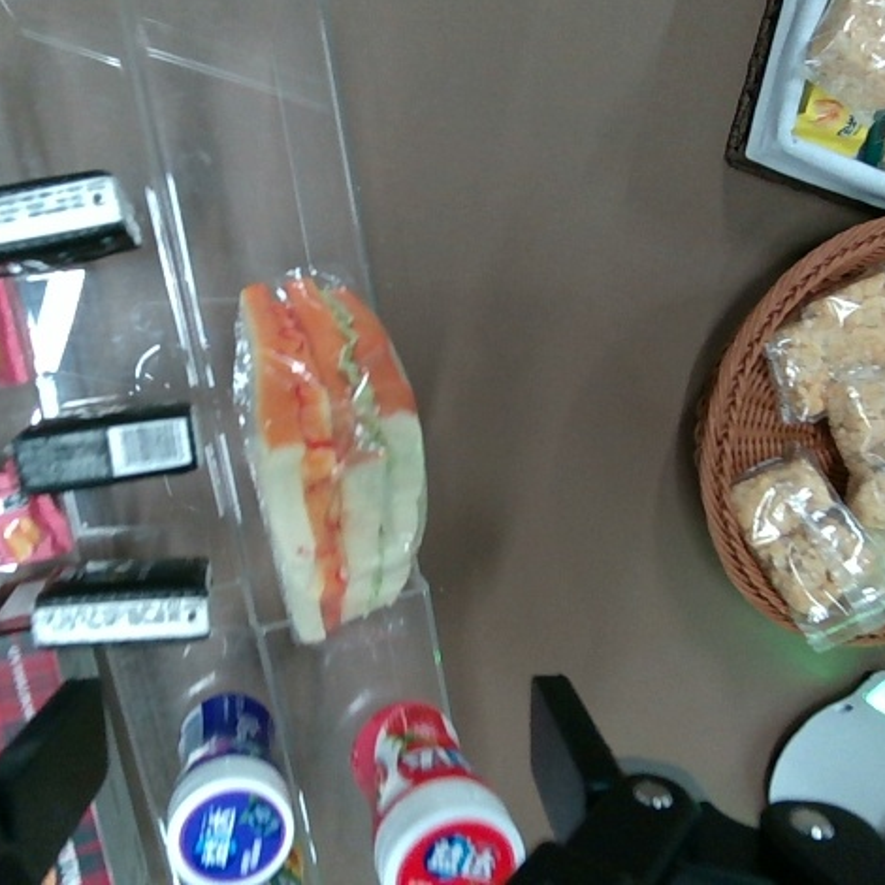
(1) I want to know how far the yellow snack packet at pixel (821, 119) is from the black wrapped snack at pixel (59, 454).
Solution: ~47.9 centimetres
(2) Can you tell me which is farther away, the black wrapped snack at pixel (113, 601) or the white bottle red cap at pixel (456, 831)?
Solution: The black wrapped snack is the farther one.
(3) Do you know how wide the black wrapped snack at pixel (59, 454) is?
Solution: The black wrapped snack at pixel (59, 454): about 2.9 centimetres.
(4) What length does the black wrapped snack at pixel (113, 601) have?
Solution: That's around 7.3 centimetres.
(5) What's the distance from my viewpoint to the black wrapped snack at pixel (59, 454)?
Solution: Somewhere near 30.0 centimetres.
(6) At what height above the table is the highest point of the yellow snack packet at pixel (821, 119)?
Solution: It reaches 4.9 centimetres.
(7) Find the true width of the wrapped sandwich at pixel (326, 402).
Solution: My estimate is 5.2 centimetres.
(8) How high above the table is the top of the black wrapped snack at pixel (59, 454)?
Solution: Its top is 14.5 centimetres up.
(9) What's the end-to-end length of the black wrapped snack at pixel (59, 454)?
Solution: 7.2 centimetres or so.
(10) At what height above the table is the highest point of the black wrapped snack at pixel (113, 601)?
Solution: Its top is 14.4 centimetres up.
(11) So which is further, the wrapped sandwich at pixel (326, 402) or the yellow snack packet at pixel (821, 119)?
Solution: The yellow snack packet lies farther out.
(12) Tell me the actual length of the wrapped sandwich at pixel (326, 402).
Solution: It measures roughly 13.9 centimetres.
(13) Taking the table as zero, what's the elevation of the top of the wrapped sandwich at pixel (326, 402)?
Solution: It reaches 25.2 centimetres.
